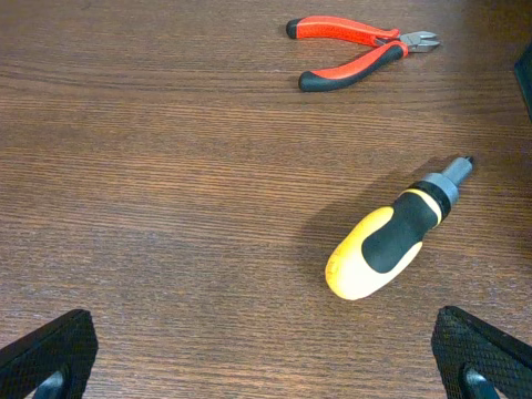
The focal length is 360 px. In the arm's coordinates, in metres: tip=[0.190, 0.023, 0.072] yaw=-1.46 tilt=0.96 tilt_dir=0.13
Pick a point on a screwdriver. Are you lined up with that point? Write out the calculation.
Screwdriver: pixel (378, 249)
Spot straight below the gripper: (270, 359)
Offset right in the picture ≈ 0.049 m
Offset up in the picture ≈ 0.043 m
Picture right, in the arm's axes = (cos(yaw), sin(yaw)) = (cos(-1.46), sin(-1.46)) = (0.111, -0.994)
Picture up, in the arm's axes = (-sin(yaw), cos(yaw)) = (0.994, 0.111)
Move = offset right * picture right + offset up * picture up = 0.049 * (0.111, -0.994) + 0.043 * (0.994, 0.111) = (0.048, -0.044) m
Target = tip + move = (0.190, 0.023) + (0.048, -0.044) = (0.238, -0.021) m
Length of the move = sqrt(0.048^2 + (-0.044)^2) = 0.065 m
Lined up (within 0.02 m)? 0.065 >= 0.02, so no
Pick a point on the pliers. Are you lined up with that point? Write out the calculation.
Pliers: pixel (395, 44)
Spot straight below the gripper: (270, 359)
Offset right in the picture ≈ 0.088 m
Offset up in the picture ≈ 0.202 m
Picture right, in the arm's axes = (cos(yaw), sin(yaw)) = (cos(-1.46), sin(-1.46)) = (0.111, -0.994)
Picture up, in the arm's axes = (-sin(yaw), cos(yaw)) = (0.994, 0.111)
Move = offset right * picture right + offset up * picture up = 0.088 * (0.111, -0.994) + 0.202 * (0.994, 0.111) = (0.211, -0.065) m
Target = tip + move = (0.190, 0.023) + (0.211, -0.065) = (0.401, -0.042) m
Length of the move = sqrt(0.211^2 + (-0.065)^2) = 0.221 m
Lined up (within 0.02 m)? 0.221 >= 0.02, so no
